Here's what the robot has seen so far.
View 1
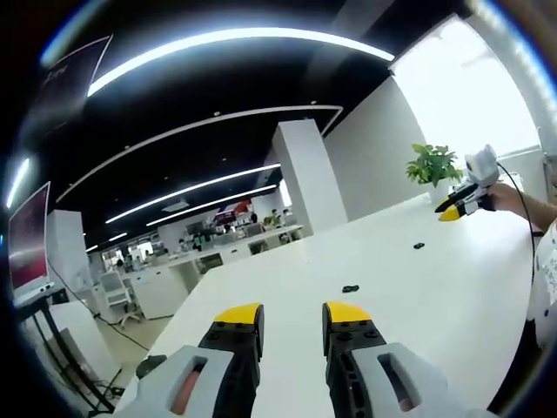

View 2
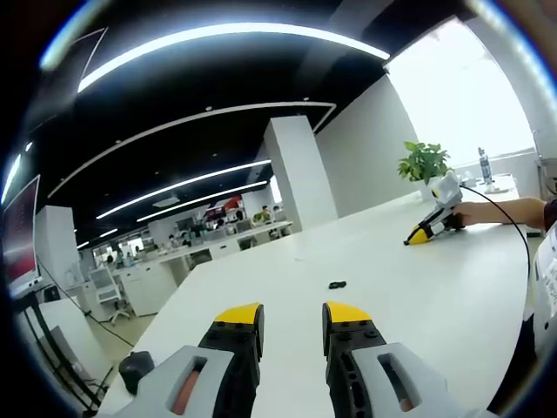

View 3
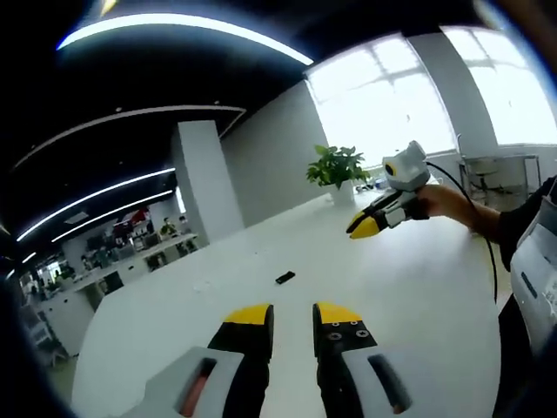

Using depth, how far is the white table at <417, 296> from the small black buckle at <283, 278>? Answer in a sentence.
A string stretched from the white table at <417, 296> to the small black buckle at <283, 278> would measure 26.1 cm.

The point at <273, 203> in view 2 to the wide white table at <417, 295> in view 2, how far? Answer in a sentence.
The 3D distance between the point at <273, 203> in view 2 and the wide white table at <417, 295> in view 2 comes to 483.6 cm.

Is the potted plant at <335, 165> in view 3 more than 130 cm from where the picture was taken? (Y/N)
N

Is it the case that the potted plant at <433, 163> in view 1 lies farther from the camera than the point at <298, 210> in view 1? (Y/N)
N

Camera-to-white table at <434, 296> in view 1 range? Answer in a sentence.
The picture puts the white table at <434, 296> in view 1 at a depth of 16.6 cm.

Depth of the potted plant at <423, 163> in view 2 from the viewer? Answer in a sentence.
The scene depth at the potted plant at <423, 163> in view 2 is 81.2 cm.

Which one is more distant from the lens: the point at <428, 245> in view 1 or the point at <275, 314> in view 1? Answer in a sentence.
Given the point at <428, 245> in view 1 and the point at <275, 314> in view 1, the farther one from the lens is the point at <428, 245> in view 1.

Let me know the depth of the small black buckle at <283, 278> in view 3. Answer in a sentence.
From the look of it, the small black buckle at <283, 278> in view 3 is 37.3 cm from the camera.

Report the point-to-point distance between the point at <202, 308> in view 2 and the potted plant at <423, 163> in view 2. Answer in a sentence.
The point at <202, 308> in view 2 and the potted plant at <423, 163> in view 2 sit about 120.0 cm from each other.

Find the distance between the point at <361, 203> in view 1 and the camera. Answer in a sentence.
The range from the camera to the point at <361, 203> in view 1 is 363.3 cm.

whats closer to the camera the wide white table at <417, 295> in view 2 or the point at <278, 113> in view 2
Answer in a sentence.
From the camera's viewpoint, the closer of the wide white table at <417, 295> in view 2 and the point at <278, 113> in view 2 is the wide white table at <417, 295> in view 2.

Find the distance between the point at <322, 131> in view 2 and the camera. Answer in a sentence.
The camera is separated from the point at <322, 131> in view 2 by 398.1 cm.

